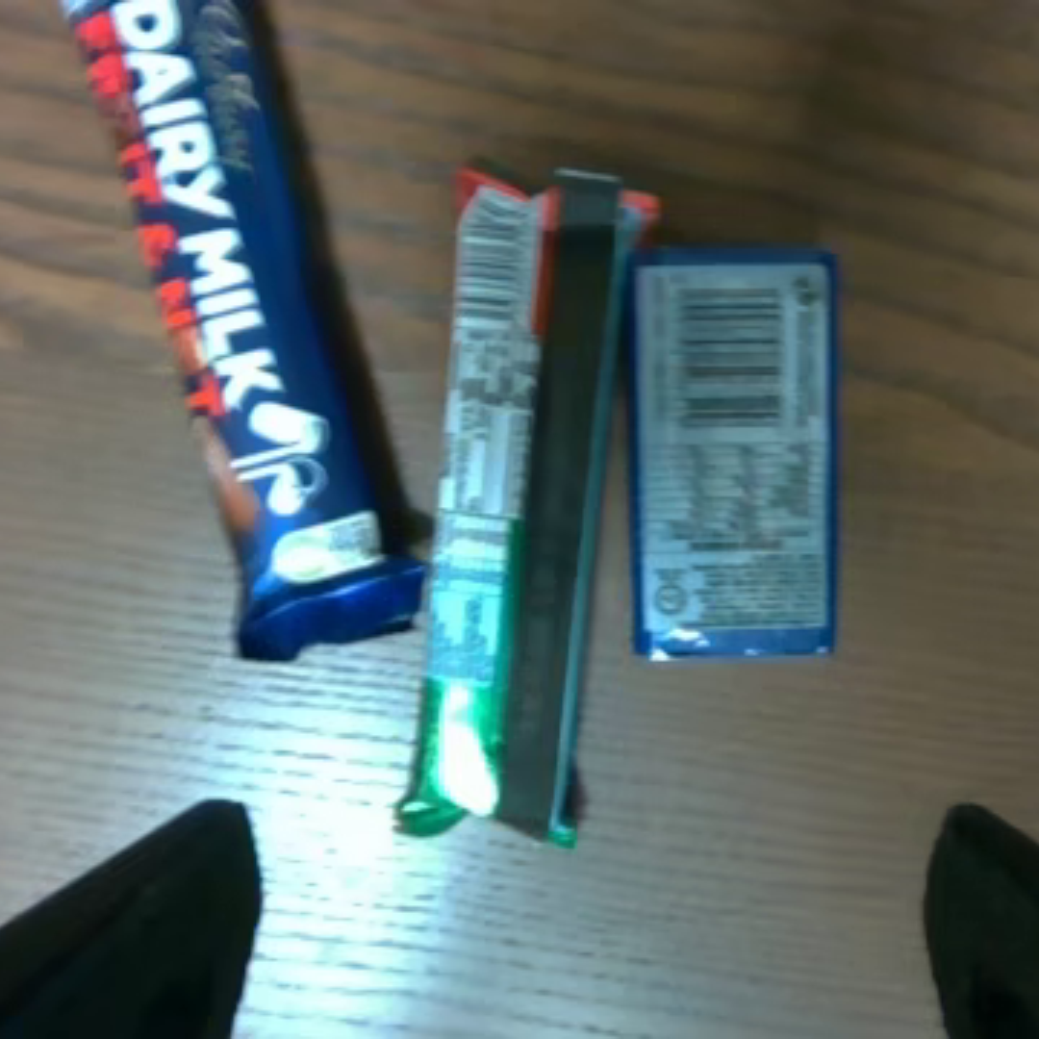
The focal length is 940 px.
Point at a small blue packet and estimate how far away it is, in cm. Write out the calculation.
Location: (734, 307)
Endpoints: (733, 249), (733, 656)
Size in pixels = 656 - 249 = 407 px
True size ≈ 7.6 cm
Depth = focal length * true size / size in pixels = 940 * 7.6 / 407 = 17.6 cm
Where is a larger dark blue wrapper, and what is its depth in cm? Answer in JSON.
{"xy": [177, 73], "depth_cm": 16.5}
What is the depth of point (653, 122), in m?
0.189
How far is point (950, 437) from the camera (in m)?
0.199
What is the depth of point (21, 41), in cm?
18.2
